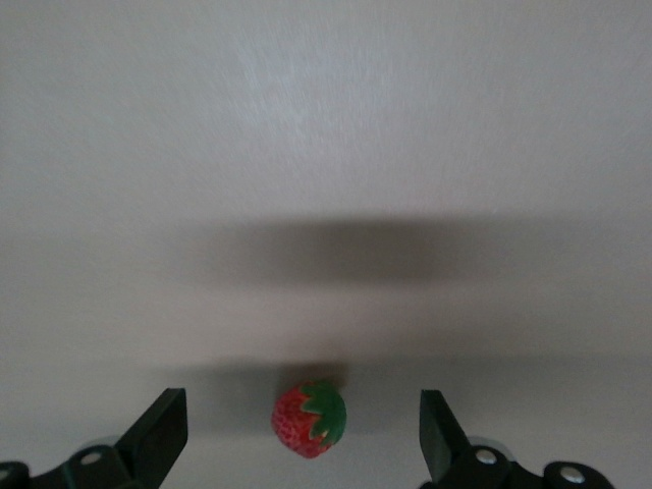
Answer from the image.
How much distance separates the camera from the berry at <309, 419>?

16.3 centimetres

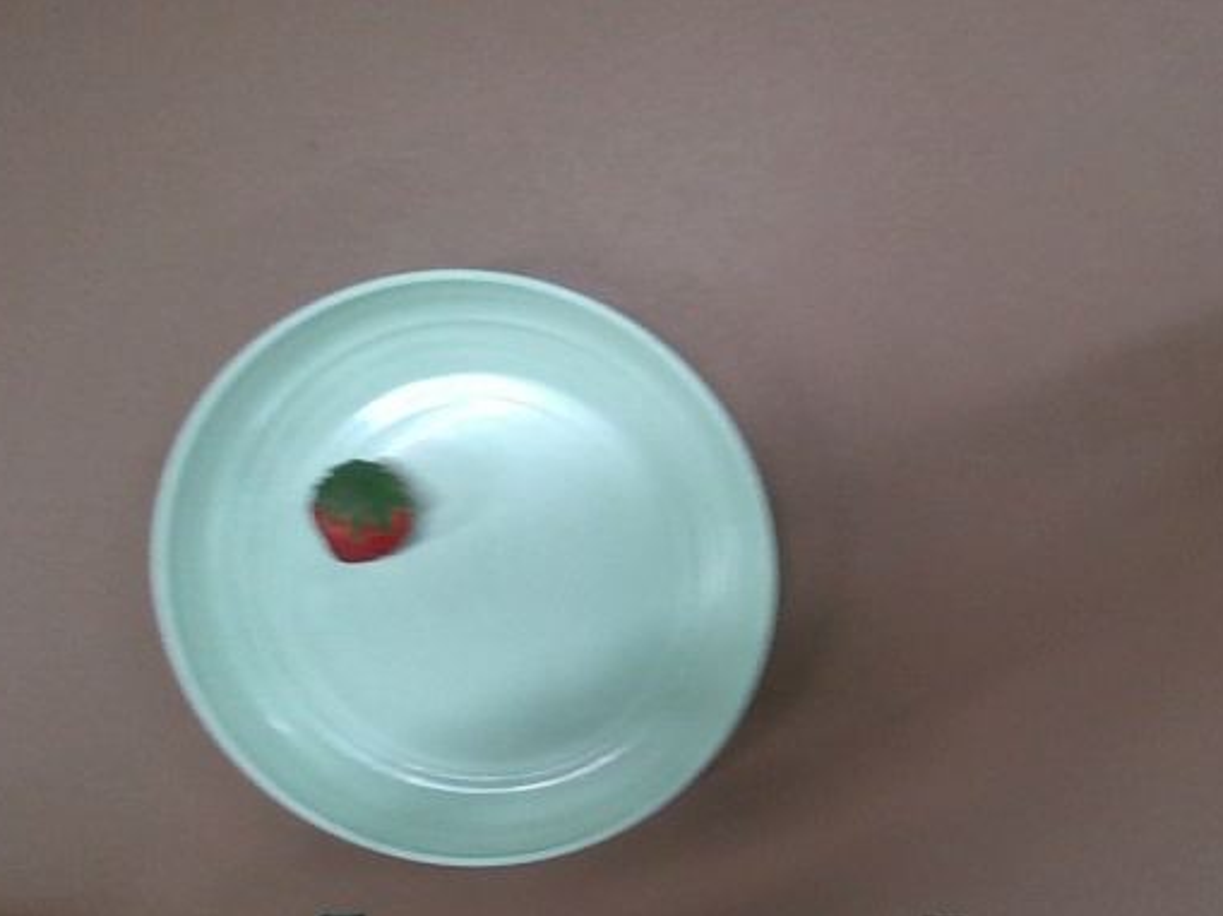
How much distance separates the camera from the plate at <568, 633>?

32.4 centimetres

